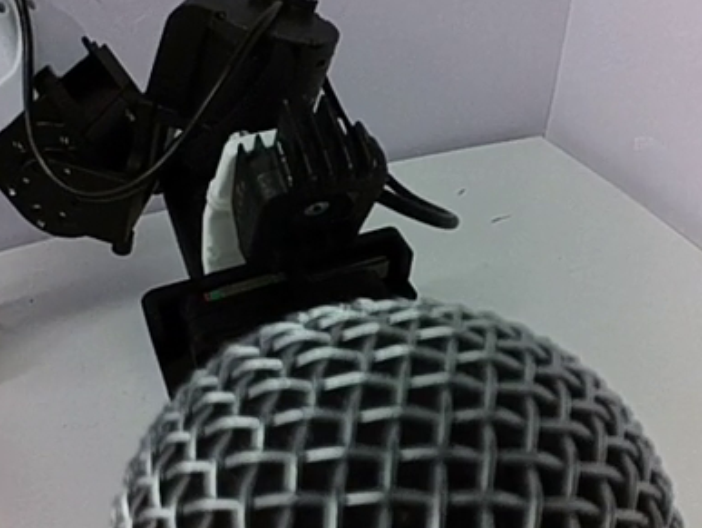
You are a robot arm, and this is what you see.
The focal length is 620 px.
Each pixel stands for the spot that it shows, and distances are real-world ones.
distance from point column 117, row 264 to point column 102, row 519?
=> 274mm
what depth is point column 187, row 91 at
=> 245mm
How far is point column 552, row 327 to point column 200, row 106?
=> 377mm
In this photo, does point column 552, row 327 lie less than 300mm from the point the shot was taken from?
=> no
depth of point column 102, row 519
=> 353mm
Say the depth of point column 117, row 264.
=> 566mm
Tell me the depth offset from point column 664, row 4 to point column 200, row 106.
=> -368mm
